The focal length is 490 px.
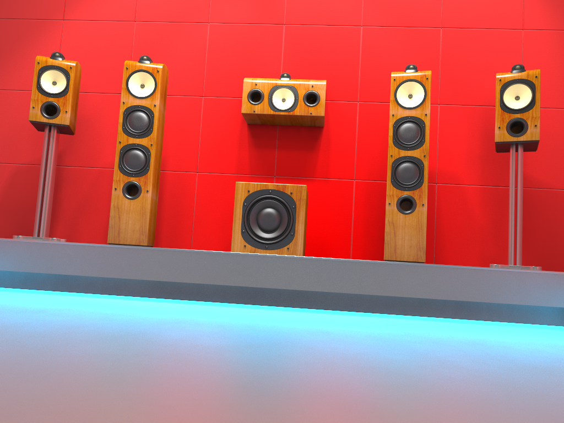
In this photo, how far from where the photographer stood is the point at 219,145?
3130mm

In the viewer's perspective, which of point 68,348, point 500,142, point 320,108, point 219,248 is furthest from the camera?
point 219,248

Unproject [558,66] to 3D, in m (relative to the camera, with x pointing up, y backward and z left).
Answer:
(0.89, -3.01, -1.71)

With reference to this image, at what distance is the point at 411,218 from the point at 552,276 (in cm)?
67

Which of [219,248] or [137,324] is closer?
[137,324]

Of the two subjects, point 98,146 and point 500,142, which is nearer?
point 500,142

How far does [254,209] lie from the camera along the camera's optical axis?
2.45 m

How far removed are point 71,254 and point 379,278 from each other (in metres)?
1.45

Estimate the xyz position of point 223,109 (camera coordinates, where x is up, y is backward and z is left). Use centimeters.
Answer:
(66, -315, 37)

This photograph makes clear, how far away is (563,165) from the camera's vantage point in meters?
2.95

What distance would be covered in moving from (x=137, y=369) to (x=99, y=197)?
2397mm

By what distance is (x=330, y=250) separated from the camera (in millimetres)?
3006

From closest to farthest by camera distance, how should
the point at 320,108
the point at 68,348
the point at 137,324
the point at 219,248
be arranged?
the point at 68,348 → the point at 137,324 → the point at 320,108 → the point at 219,248

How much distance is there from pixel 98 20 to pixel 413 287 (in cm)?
268

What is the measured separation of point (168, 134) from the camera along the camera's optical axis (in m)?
3.16

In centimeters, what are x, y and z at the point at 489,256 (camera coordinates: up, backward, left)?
(-27, -293, -124)

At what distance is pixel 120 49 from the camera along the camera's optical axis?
128 inches

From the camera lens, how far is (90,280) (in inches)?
98.5

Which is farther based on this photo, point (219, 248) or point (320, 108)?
point (219, 248)

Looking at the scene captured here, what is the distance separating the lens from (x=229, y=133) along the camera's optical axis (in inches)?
123

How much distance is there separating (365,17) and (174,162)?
154 centimetres

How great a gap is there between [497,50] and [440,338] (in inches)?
85.0

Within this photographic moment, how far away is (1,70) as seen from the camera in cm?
330
